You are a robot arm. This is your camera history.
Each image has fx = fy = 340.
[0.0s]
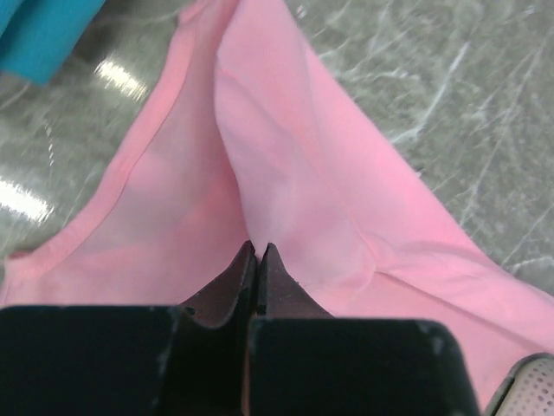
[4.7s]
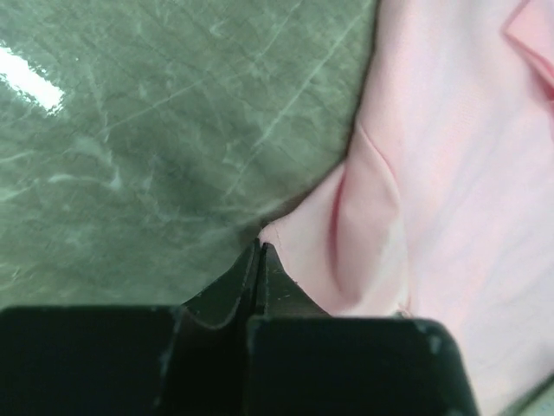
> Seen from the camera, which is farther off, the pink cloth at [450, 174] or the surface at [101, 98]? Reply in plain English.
That's the pink cloth at [450, 174].
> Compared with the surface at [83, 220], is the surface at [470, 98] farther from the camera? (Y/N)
Y
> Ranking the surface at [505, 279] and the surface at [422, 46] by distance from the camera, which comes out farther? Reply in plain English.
Looks like the surface at [505, 279].
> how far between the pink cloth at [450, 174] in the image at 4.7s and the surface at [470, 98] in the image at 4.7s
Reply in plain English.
That's roughly 1.7in.
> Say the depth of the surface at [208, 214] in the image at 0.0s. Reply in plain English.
9.4in.
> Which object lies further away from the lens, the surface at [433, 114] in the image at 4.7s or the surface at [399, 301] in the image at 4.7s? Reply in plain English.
The surface at [399, 301] in the image at 4.7s is further away.
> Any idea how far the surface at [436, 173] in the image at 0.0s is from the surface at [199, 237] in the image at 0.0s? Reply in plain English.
Best guess: 9.2in.
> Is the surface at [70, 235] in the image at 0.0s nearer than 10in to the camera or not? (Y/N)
Y
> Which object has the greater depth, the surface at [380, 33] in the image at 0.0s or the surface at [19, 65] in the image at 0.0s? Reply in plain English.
The surface at [380, 33] in the image at 0.0s, it's more distant.
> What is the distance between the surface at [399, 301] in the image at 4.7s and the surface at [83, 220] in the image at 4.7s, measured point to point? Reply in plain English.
I get 7.6in.
